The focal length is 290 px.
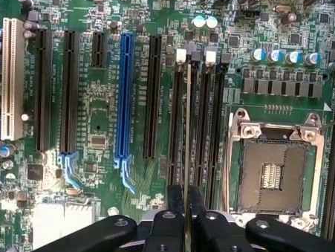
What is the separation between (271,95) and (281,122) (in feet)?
0.073

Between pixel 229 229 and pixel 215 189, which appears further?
pixel 215 189

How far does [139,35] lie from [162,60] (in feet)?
0.082

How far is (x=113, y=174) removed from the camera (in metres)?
0.224

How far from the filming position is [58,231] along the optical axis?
0.728ft

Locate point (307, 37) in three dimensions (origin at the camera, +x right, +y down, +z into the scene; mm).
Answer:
(105, -66, 216)

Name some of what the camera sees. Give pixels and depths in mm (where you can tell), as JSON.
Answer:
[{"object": "motherboard", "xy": [100, 101], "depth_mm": 217}, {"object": "open processor socket", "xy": [271, 167], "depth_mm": 227}, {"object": "white end clip", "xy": [179, 56], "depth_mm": 197}, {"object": "ram", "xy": [188, 152]}]

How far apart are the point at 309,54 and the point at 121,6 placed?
142mm

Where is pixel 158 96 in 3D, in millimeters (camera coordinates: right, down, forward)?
(-7, -21, 210)

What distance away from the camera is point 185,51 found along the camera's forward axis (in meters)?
0.197

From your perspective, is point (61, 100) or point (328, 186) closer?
point (61, 100)

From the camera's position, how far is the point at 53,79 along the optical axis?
0.213 metres

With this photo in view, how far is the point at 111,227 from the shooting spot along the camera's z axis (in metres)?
0.101

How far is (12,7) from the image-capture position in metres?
0.204

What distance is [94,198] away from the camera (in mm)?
227

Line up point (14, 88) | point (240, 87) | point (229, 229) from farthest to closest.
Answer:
point (240, 87)
point (14, 88)
point (229, 229)

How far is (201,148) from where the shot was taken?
0.725 feet

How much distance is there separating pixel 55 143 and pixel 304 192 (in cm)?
19.5
